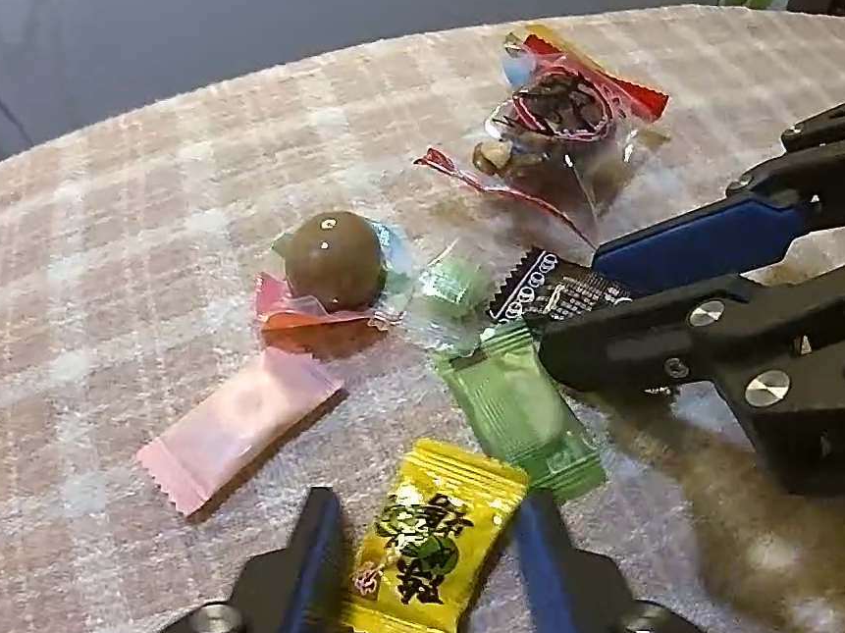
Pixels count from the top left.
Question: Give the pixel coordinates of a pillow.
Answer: no pillow visible

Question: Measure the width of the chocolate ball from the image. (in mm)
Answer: 24

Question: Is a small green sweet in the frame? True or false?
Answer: true

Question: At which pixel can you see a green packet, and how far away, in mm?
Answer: column 522, row 411, 129 mm

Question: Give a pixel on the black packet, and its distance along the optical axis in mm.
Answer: column 547, row 289, 148 mm

